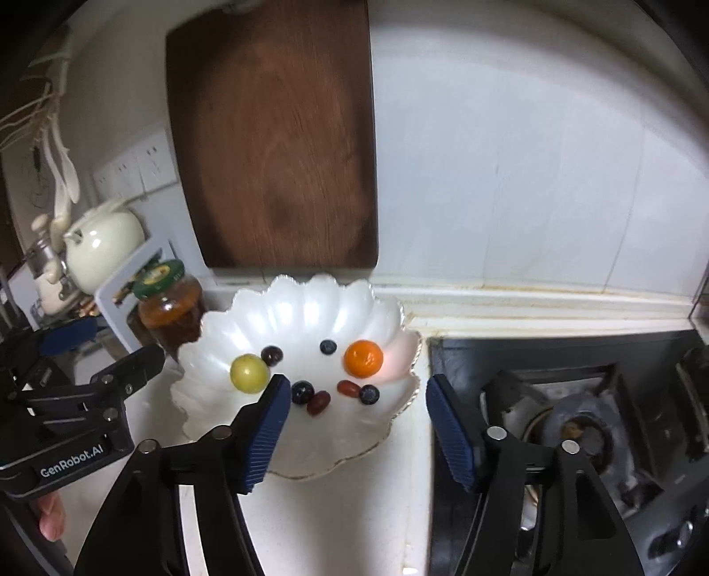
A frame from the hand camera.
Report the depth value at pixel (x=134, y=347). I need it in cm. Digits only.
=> 28.7
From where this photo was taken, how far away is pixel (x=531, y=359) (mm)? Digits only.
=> 310
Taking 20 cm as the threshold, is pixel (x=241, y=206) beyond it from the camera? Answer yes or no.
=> Yes.
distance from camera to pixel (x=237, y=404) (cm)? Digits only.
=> 28.9
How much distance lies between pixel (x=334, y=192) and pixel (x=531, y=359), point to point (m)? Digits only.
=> 0.327
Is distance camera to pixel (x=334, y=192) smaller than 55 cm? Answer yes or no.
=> Yes.
